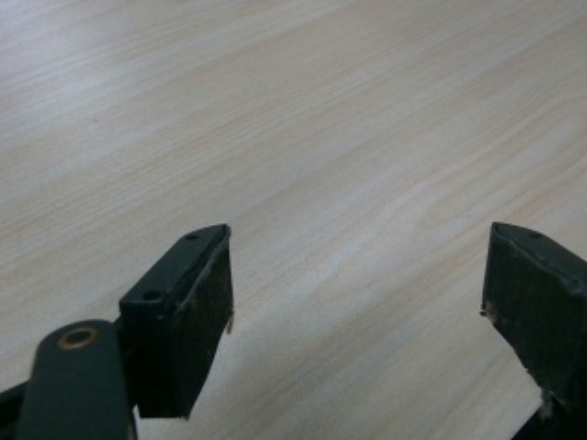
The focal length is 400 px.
(1) Taking depth into account, what's the distance between pixel (147, 189) and pixel (79, 334)? A rough figure will do.
Solution: 0.09 meters
(2) Taking depth into account, what's the distance between pixel (61, 52) and pixel (299, 88)? A rough figure will do.
Solution: 0.11 meters
(3) Taking depth into account, what's the distance between pixel (371, 26) and pixel (441, 160)? A rough figure will do.
Solution: 0.09 meters
(4) Find the depth of pixel (371, 26). A rough figure will do.
Solution: 0.21 meters
(5) Which is farther out, pixel (147, 189) or pixel (299, 88)?
Solution: Pixel (299, 88)
(6) camera to pixel (441, 160) distance pls
A rough figure will do.
Solution: 0.16 meters
